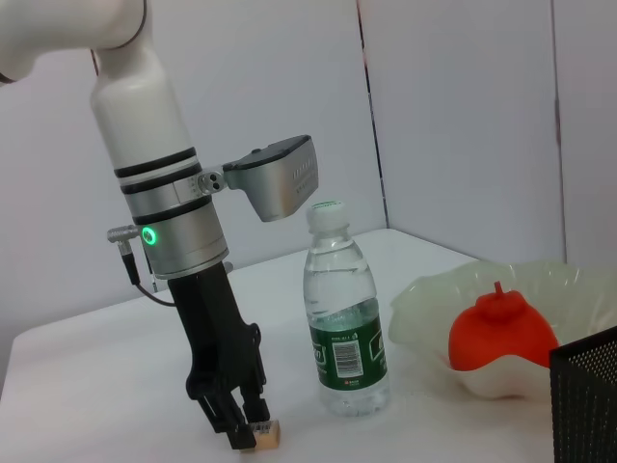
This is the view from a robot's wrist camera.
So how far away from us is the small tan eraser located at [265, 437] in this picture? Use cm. approximately 46.5 centimetres
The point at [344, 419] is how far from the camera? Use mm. approximately 492 millimetres
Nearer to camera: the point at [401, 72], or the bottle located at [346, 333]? the bottle located at [346, 333]
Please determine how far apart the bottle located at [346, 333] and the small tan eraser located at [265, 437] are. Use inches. approximately 4.1 inches
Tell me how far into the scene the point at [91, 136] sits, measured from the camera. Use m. approximately 0.825 metres
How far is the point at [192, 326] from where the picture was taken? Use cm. approximately 41.8 centimetres
